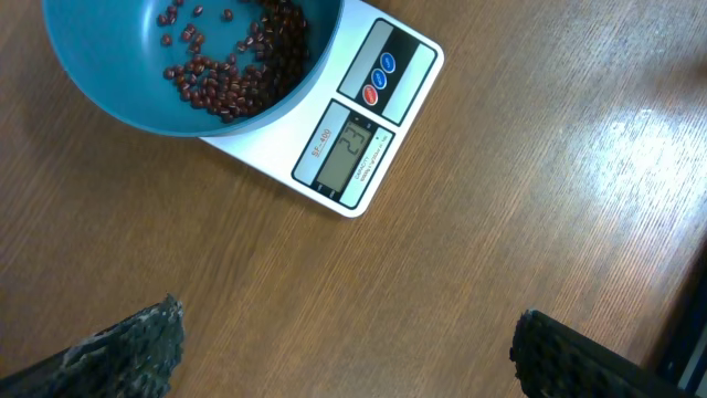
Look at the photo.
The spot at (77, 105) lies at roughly 0.299 meters from the camera.
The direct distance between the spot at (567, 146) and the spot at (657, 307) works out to 0.146 meters.
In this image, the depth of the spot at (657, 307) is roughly 0.281 meters.
